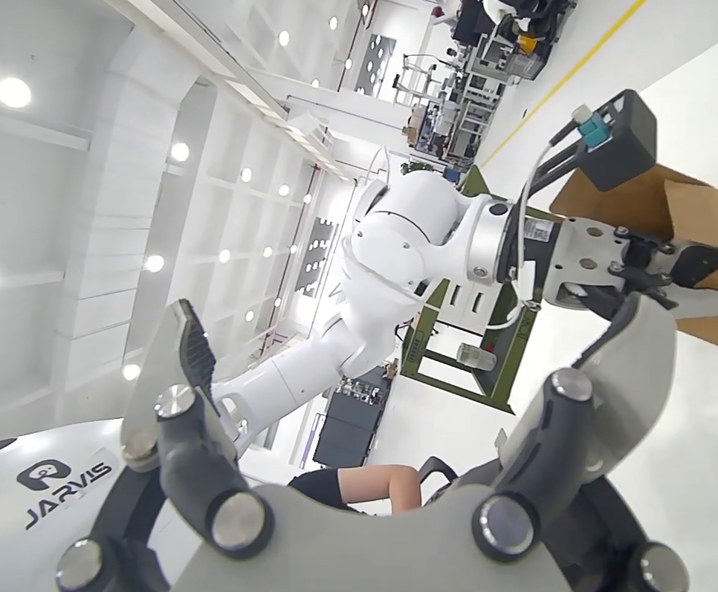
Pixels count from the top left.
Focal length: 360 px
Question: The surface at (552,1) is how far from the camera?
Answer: Close to 3.15 m.

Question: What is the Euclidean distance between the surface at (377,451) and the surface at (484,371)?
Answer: I get 4.44 m.

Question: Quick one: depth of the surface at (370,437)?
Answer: I'd estimate 5.31 m.

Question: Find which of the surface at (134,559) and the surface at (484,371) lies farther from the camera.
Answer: The surface at (484,371), by depth.

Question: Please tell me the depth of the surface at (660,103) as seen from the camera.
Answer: The surface at (660,103) sits about 0.44 m away.

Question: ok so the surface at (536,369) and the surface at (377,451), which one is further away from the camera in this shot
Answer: My answer is the surface at (377,451).

